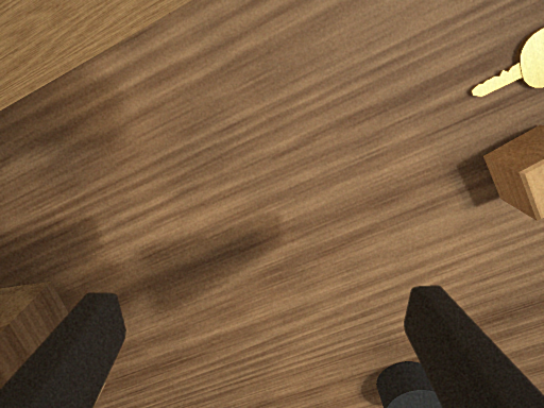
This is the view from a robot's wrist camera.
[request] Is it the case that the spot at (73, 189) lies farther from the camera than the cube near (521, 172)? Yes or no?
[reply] Yes.
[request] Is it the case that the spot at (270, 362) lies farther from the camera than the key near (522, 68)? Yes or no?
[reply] Yes.
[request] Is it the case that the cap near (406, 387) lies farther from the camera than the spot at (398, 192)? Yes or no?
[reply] Yes.
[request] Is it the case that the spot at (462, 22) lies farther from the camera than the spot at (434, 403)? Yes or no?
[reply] No.
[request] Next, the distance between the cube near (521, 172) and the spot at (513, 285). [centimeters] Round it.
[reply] 9 centimeters
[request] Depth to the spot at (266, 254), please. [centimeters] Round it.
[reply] Approximately 17 centimeters.
